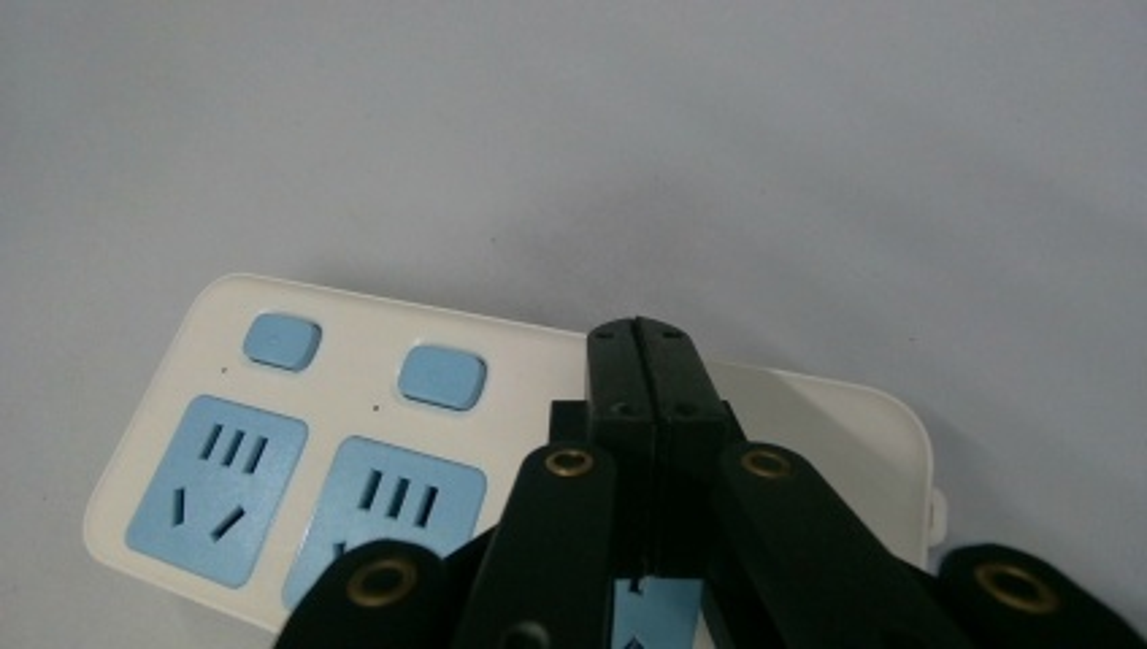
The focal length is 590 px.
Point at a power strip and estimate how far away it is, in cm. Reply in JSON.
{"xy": [339, 423], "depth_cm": 12.3}
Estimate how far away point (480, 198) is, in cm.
17.4
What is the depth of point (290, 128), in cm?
20.5
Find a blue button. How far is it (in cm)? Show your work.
Pixel: (445, 371)
Endpoints: (435, 405), (449, 350)
Span in pixels = sqrt((449 - 435)^2 + (405 - 350)^2) = 57 px
Actual span ≈ 1.2 cm
Depth = focal length * actual span / span in pixels = 590 * 1.2 / 57 = 12.4 cm
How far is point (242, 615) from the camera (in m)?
0.113
